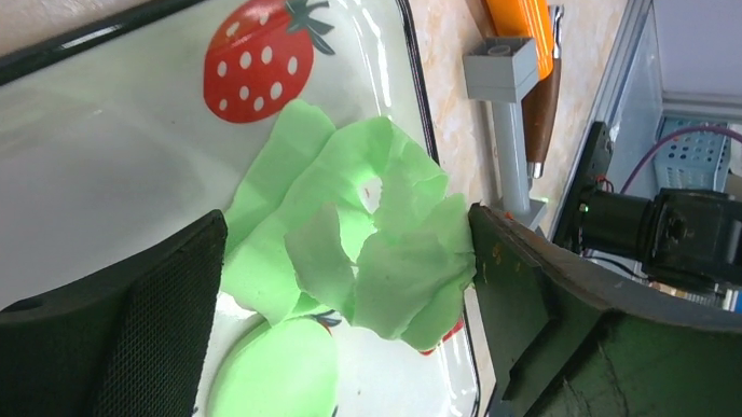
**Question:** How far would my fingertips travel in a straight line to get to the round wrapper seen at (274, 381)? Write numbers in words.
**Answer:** nine centimetres

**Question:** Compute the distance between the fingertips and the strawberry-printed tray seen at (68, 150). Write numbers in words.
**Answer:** eight centimetres

